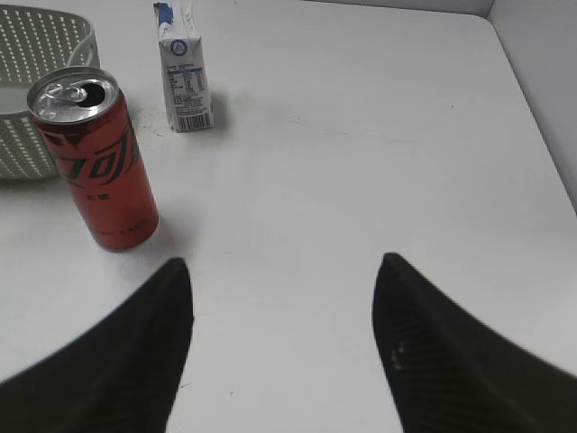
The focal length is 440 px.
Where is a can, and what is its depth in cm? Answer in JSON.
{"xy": [97, 161], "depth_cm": 28.8}
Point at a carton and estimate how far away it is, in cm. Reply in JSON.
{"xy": [184, 79], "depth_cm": 40.9}
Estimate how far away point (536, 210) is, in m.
0.416
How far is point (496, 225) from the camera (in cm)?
40.4
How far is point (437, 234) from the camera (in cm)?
39.4
